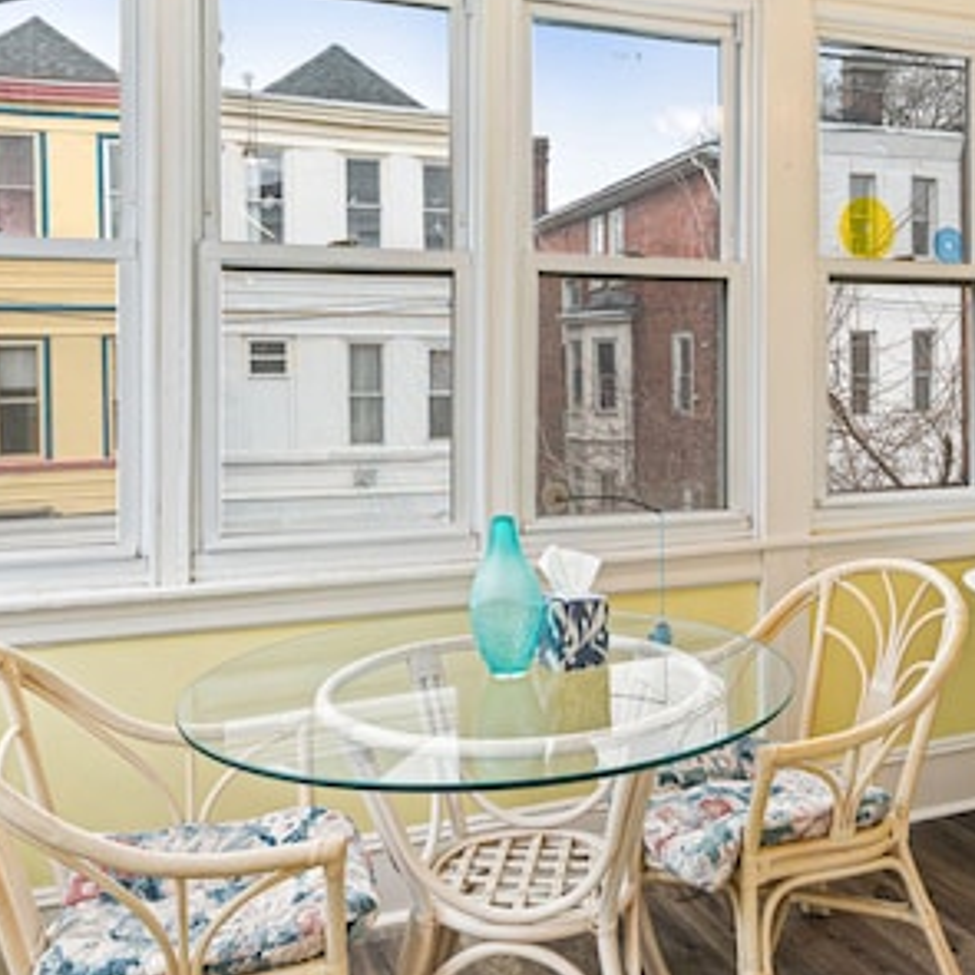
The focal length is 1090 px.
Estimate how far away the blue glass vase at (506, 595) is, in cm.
199.9
